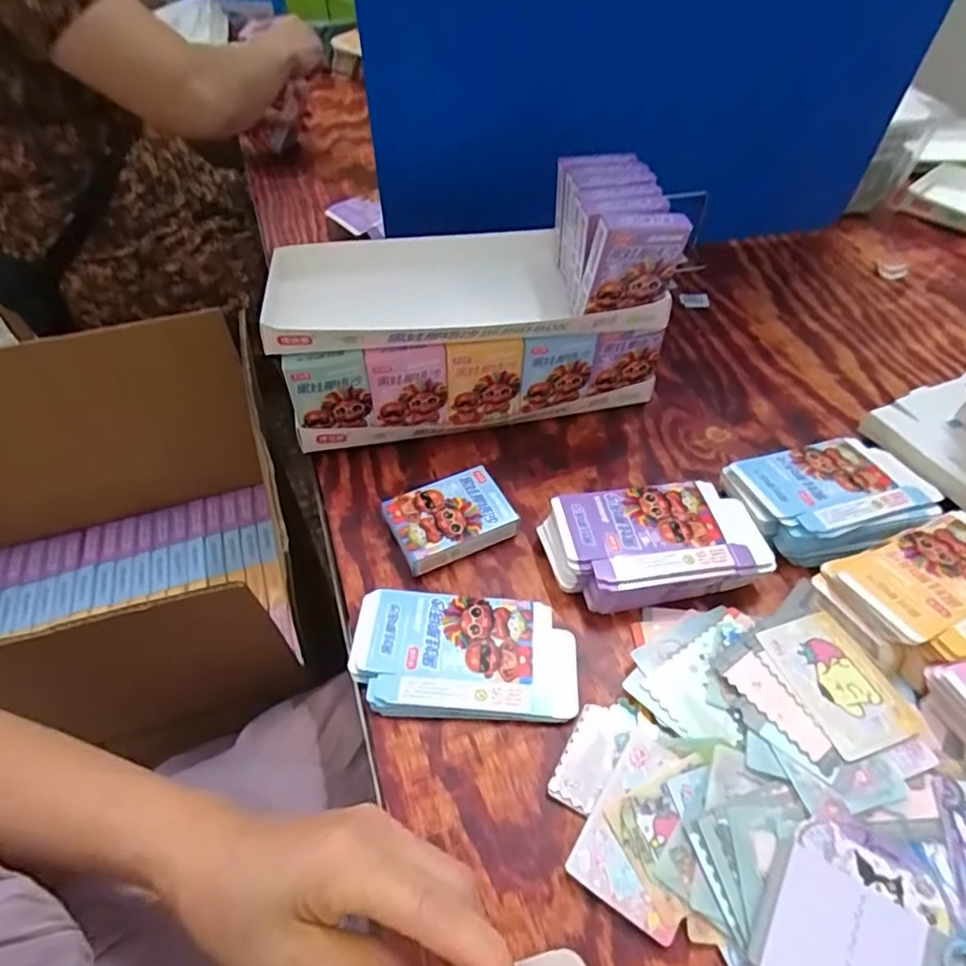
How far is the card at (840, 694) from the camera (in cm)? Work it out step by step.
Endpoints: (788, 622), (889, 748)
True size ~ 10.5 cm
Size in pixels = sqrt((889 - 788)**2 + (748 - 622)**2) = 161 px
Focal length ~ 610 px
Distance from the camera = focal length * true size / size in pixels = 610 * 10.5 / 161 = 39.8 cm
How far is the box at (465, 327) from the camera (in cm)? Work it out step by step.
Endpoints: (263, 350), (672, 298)
True size ~ 39.7 cm
Size in pixels = sqrt((672 - 263)**2 + (350 - 298)**2) = 412 px
Distance from the camera = focal length * true size / size in pixels = 610 * 39.7 / 412 = 58.8 cm
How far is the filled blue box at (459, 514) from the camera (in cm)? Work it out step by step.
Endpoints: (396, 541), (504, 495)
True size ~ 9.6 cm
Size in pixels = sqrt((504 - 396)**2 + (541 - 495)**2) = 117 px
Distance from the camera = focal length * true size / size in pixels = 610 * 9.6 / 117 = 50.1 cm
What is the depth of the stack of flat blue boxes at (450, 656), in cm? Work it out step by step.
Endpoints: (348, 656), (578, 671)
True size ~ 16.1 cm
Size in pixels = sqrt((578 - 348)**2 + (671 - 656)**2) = 230 px
Distance from the camera = focal length * true size / size in pixels = 610 * 16.1 / 230 = 42.7 cm
